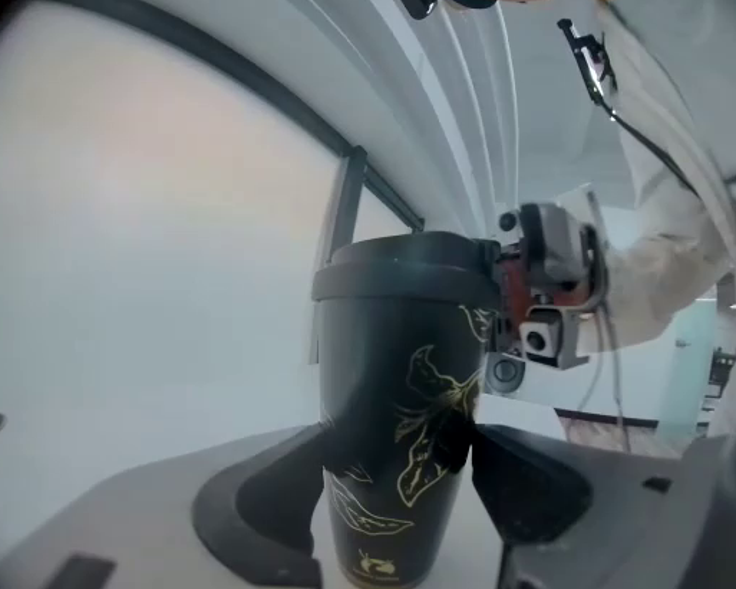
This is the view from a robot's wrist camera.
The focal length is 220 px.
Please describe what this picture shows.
The picture shows a black lidded cup with gold leaf outlines between the dark jaws of a gripper, with a frosted panel on the left and mechanical equipment on the right.
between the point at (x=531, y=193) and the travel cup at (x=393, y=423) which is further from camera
point at (x=531, y=193)
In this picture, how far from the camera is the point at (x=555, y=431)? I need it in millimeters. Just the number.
251
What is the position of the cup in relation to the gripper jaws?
The cup is between the two gripper jaws.
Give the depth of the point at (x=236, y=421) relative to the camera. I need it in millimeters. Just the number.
665
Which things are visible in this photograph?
A lidded cup, gripper jaws, a frosted panel with a dark frame, a mechanical device with cables, and a pale sleeve-like covering are visible.
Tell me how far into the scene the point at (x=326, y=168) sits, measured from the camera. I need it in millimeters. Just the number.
1049
